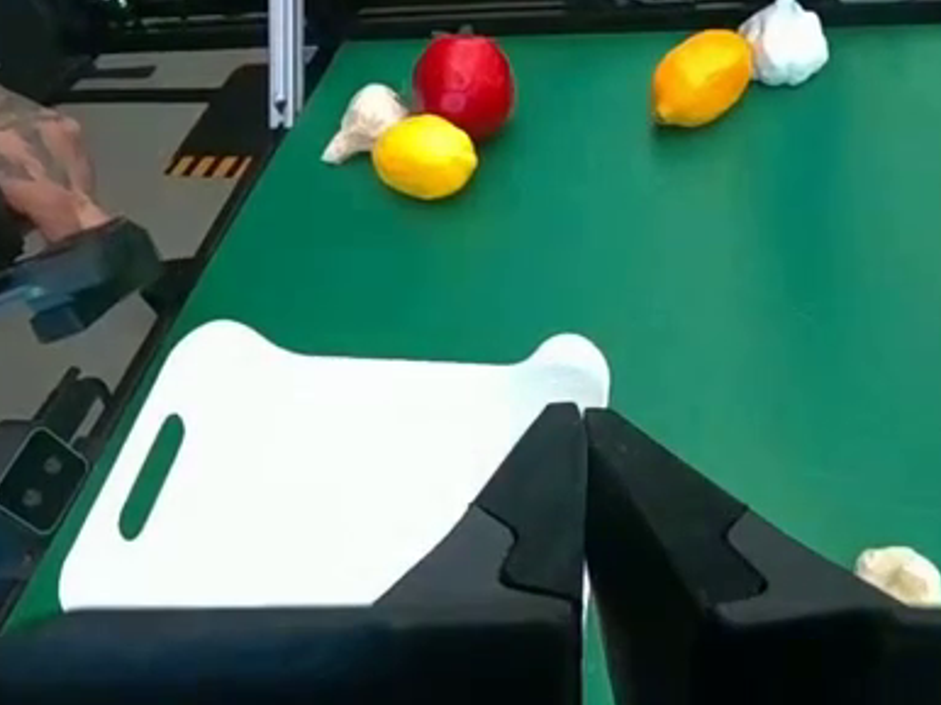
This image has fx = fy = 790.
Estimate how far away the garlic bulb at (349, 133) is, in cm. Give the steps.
Real size: about 7.0 cm
Opposite edges: (322, 159), (394, 92)
Size in pixels = sqrt((394 - 322)^2 + (159 - 92)^2) = 98 px
Depth = focal length * real size / size in pixels = 790 * 7.0 / 98 = 56.4 cm
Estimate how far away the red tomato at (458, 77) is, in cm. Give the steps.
Real size: about 6.7 cm
Opposite edges: (420, 56), (512, 106)
Size in pixels = sqrt((512 - 420)^2 + (106 - 56)^2) = 105 px
Depth = focal length * real size / size in pixels = 790 * 6.7 / 105 = 50.4 cm
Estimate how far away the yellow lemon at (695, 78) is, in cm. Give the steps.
Real size: about 6.1 cm
Opposite edges: (654, 78), (749, 78)
Size in pixels = 749 - 654 = 95 px
Depth = focal length * real size / size in pixels = 790 * 6.1 / 95 = 50.7 cm
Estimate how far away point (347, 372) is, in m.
0.370
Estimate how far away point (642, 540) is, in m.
0.074
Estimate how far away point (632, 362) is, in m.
0.410
